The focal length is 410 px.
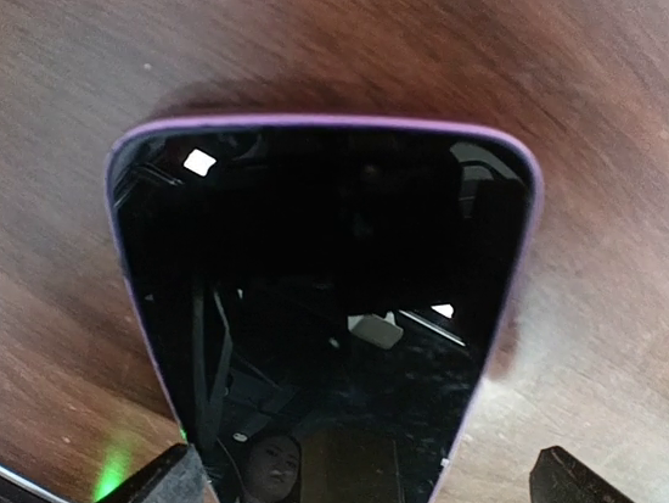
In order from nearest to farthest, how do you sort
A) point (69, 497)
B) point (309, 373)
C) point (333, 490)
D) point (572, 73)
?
point (572, 73), point (309, 373), point (333, 490), point (69, 497)

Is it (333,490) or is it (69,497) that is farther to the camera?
(69,497)

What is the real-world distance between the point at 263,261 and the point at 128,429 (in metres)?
0.078

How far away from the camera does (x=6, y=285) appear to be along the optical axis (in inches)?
3.10

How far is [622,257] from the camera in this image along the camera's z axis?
7.8cm

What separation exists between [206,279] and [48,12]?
5.8cm

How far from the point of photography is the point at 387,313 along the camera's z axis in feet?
0.255

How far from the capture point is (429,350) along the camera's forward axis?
83 mm

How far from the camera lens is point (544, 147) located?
0.066 metres

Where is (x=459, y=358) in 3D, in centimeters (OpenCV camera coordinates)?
(2.7, 2.3, 8.4)

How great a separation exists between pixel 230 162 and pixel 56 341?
7.0 centimetres

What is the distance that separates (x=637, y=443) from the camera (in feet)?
0.409

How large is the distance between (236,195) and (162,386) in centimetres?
5.9

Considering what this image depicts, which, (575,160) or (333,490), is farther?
(333,490)

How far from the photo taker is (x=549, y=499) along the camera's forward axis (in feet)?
0.250

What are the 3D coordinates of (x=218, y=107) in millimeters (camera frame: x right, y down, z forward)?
(-19, -23, 63)

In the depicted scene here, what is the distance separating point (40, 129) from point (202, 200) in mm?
37

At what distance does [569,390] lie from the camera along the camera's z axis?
0.101 m

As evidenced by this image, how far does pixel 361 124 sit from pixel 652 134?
6.0cm

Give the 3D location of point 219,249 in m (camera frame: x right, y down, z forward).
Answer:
(-0.020, 0.000, 0.070)

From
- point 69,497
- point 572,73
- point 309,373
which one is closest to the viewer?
point 572,73

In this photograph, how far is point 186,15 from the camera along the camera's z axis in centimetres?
5.5
